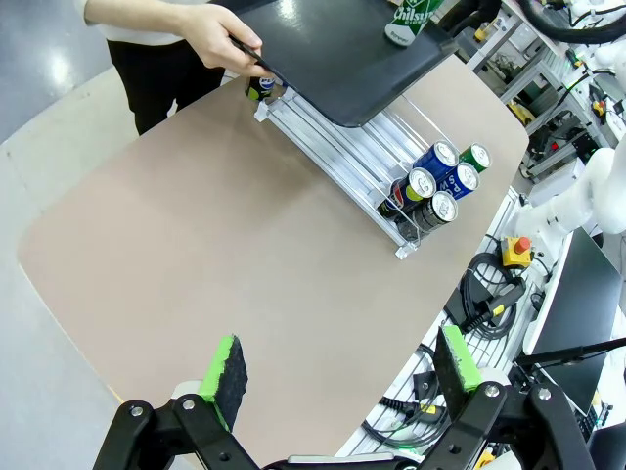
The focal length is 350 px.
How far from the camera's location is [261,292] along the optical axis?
20.95 inches

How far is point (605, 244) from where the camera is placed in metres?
2.436

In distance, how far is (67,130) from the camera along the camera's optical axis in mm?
1349

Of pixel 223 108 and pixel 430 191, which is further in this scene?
pixel 223 108

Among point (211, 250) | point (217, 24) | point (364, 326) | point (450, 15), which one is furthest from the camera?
point (450, 15)

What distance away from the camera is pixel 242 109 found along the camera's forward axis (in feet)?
2.041

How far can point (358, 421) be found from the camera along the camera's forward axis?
513 mm

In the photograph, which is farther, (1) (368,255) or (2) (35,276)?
(1) (368,255)

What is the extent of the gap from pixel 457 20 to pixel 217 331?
2768 mm

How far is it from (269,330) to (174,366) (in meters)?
0.152

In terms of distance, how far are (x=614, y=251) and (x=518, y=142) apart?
9.163 ft

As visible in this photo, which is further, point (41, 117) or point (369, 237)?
point (41, 117)

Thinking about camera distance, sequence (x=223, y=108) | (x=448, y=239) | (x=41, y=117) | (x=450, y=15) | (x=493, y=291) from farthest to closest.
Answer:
1. (x=450, y=15)
2. (x=41, y=117)
3. (x=493, y=291)
4. (x=448, y=239)
5. (x=223, y=108)

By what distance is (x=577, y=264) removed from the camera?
3.090 feet

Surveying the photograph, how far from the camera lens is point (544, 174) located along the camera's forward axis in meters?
2.186

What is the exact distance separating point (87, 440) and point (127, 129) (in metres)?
1.353

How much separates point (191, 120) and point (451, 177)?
1.527 ft

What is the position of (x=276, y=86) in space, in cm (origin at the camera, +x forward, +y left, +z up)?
(64.6, 7.1, 29.8)

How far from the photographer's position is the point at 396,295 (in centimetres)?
60.5

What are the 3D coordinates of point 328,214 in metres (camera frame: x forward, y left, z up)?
(0.610, -0.027, 0.042)

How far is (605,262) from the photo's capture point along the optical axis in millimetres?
1006

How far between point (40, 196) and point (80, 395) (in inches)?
33.79

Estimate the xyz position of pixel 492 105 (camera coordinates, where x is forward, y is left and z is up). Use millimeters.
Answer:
(915, -539, 401)
